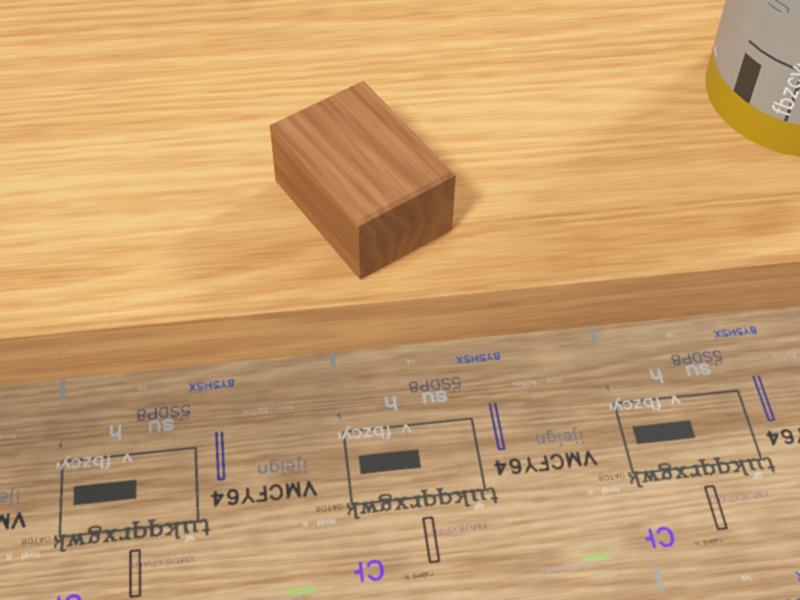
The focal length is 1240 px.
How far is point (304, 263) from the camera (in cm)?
41.0
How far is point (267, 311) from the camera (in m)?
0.400
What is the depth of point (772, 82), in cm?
42.1
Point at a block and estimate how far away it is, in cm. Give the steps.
Position in the image: (363, 178)
Edges: (305, 108), (422, 245)
Size in pixels = sqrt((422 - 305)^2 + (245 - 108)^2) = 180 px
Physical size ≈ 5.9 cm
Depth = focal length * physical size / size in pixels = 1240 * 5.9 / 180 = 40.6 cm
